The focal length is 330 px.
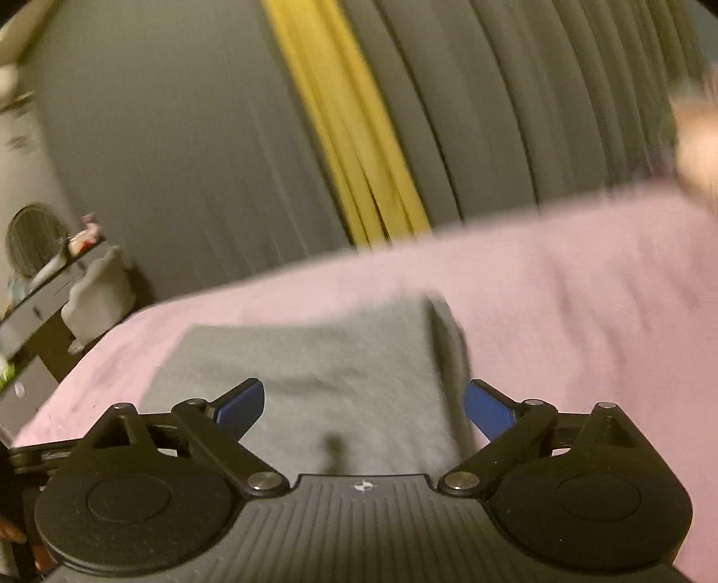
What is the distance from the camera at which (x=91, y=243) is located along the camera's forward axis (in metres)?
1.521

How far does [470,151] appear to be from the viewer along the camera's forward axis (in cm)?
98.6

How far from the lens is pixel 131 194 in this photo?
1294 millimetres

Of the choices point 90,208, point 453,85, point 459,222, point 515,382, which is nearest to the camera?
point 515,382

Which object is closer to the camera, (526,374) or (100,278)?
(526,374)

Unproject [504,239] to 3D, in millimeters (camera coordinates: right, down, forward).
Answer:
(197, -106, 448)

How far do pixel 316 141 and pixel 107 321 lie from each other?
1326 millimetres

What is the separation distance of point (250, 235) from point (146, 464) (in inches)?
53.27

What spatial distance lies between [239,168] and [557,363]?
1257 millimetres

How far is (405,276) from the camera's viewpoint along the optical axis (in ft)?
1.487

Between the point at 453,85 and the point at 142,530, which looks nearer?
the point at 142,530

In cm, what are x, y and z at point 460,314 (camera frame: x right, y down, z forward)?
(9.6, 0.1, 34.2)

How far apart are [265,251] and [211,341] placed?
1076 mm

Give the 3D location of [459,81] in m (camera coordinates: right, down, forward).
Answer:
(0.295, -0.749, 0.865)

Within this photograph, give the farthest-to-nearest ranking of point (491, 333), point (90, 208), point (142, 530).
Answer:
1. point (90, 208)
2. point (491, 333)
3. point (142, 530)

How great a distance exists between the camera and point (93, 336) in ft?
4.138

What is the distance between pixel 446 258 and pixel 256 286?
346 millimetres

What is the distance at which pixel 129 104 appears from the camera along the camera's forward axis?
1050 mm

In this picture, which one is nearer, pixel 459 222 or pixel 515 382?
pixel 515 382

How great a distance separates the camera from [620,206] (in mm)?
419

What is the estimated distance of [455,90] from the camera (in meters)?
0.886

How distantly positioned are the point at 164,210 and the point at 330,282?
49.83 inches

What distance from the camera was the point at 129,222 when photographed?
1.384m
